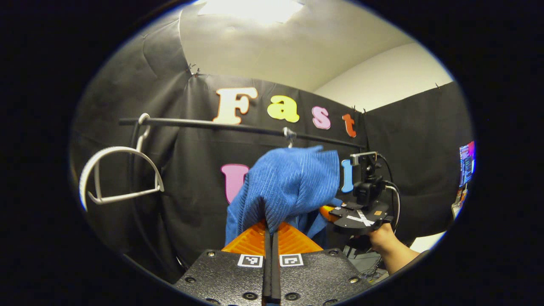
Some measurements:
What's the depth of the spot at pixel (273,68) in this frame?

I'd say 1616 mm.

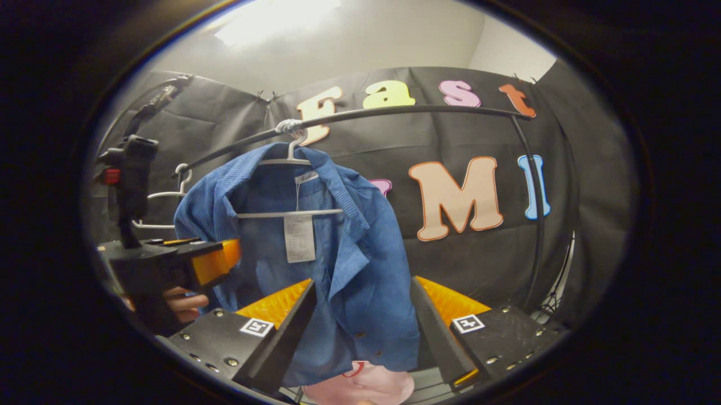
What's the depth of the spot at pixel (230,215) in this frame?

I'd say 167 mm.

